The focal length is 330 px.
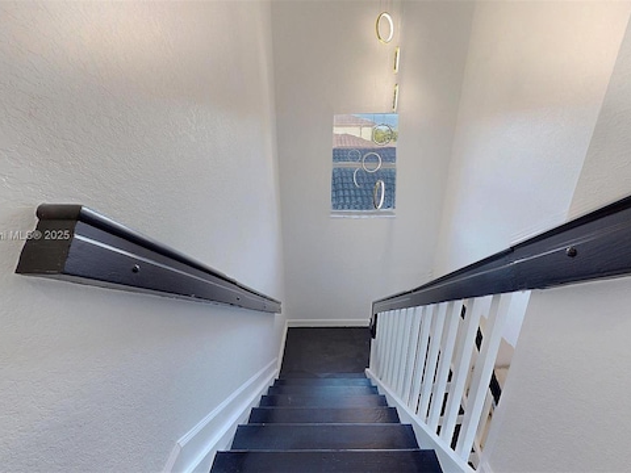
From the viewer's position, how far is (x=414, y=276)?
3.96 meters

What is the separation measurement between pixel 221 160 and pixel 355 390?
198 cm

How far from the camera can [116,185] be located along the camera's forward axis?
27.1 inches

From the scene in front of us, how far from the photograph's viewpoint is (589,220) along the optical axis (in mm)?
552

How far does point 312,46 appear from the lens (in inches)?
114

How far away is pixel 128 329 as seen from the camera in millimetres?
729

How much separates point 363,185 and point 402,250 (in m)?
0.90

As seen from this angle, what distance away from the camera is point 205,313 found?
122 centimetres

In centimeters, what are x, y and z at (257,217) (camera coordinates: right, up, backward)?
(-42, 14, -233)

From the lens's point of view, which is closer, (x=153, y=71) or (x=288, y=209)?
(x=153, y=71)

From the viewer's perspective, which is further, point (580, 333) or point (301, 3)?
point (301, 3)

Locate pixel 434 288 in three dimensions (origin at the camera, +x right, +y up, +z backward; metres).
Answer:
(0.50, -0.22, -1.37)

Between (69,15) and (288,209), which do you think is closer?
(69,15)

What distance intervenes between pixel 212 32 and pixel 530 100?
5.49 feet

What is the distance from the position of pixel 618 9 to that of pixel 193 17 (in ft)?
5.01

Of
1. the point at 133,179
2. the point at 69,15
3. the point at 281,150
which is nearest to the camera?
the point at 69,15

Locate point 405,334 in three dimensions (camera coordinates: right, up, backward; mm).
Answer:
(545, -592, -1955)

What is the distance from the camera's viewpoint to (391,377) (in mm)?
2212

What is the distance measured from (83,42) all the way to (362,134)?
10.2ft

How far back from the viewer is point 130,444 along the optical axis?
754mm

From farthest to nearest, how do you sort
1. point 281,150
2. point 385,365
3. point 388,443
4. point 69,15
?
1. point 281,150
2. point 385,365
3. point 388,443
4. point 69,15

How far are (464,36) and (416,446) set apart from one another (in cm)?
297

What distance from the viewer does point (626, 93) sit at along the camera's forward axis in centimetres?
54
